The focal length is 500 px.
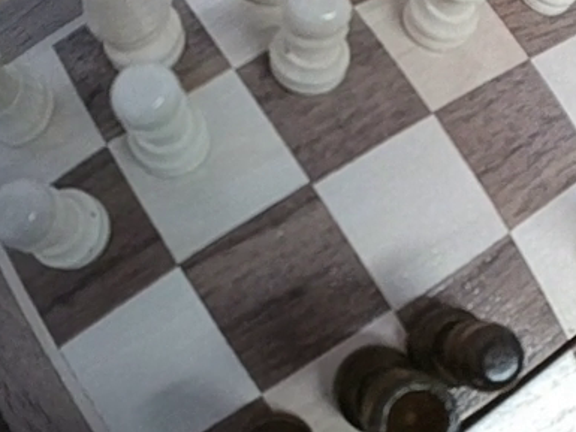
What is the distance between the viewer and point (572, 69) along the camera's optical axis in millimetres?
107

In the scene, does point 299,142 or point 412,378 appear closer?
point 412,378

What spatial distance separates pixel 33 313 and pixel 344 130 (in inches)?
2.91

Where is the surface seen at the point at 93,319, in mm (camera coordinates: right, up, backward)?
(-39, -20, -94)

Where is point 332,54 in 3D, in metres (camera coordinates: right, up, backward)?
(0.008, 0.030, -0.092)

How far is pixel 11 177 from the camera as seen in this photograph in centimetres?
9.8

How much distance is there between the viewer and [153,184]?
0.099 meters

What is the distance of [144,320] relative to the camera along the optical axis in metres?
0.094

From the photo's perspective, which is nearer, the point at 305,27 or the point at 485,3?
the point at 305,27

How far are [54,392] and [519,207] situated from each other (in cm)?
10.5

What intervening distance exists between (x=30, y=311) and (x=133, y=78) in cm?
5.3

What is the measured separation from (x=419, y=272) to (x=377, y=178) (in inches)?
0.81

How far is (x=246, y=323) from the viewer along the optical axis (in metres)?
0.095

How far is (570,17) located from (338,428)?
114 millimetres

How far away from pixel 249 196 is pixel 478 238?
0.155 ft

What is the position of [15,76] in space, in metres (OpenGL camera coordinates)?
(-0.053, 0.029, -0.087)

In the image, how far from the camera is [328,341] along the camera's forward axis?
9.5 cm

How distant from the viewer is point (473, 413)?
0.093 m

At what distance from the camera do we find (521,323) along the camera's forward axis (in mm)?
96

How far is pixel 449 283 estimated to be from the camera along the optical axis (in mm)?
97

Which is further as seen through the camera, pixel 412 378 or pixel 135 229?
pixel 135 229
